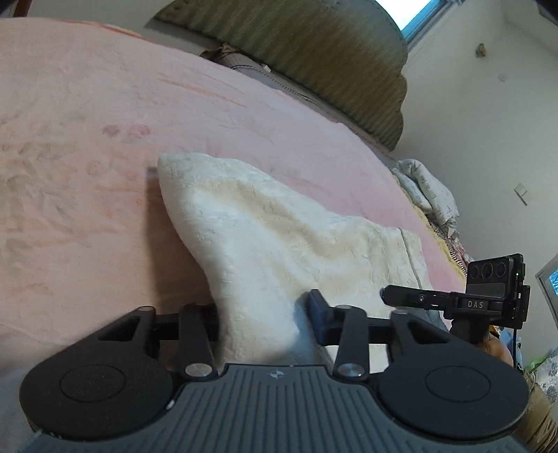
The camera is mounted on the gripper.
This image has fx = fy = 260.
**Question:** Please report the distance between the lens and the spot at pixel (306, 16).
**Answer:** about 100.6 cm

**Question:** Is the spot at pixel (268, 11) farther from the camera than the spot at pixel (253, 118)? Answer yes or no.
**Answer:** yes

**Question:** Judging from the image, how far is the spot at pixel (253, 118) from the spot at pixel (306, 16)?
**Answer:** about 116.3 cm

